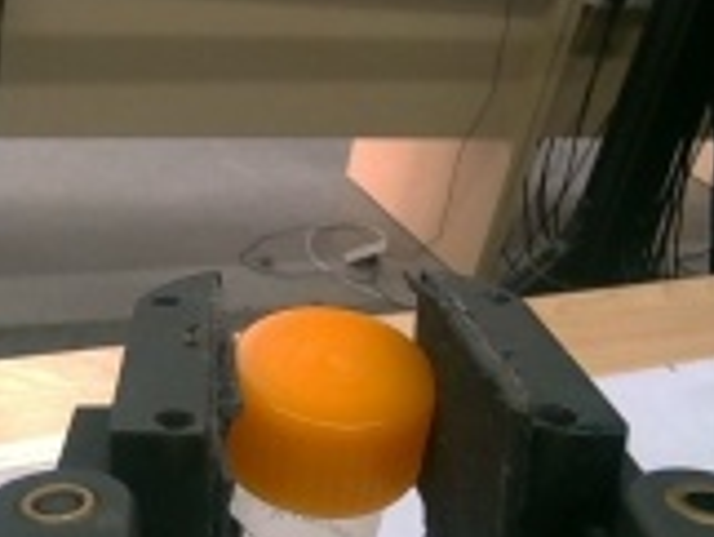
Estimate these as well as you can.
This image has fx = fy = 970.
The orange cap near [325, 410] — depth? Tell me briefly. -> Looks like 0.10m.
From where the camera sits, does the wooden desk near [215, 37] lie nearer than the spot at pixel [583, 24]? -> yes
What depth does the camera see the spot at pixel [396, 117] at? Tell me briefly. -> About 1.74m.
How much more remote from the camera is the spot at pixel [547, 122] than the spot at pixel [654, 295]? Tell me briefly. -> About 1.25m further away.
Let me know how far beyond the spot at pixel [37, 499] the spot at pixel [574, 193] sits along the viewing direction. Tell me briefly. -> 1.81m farther.
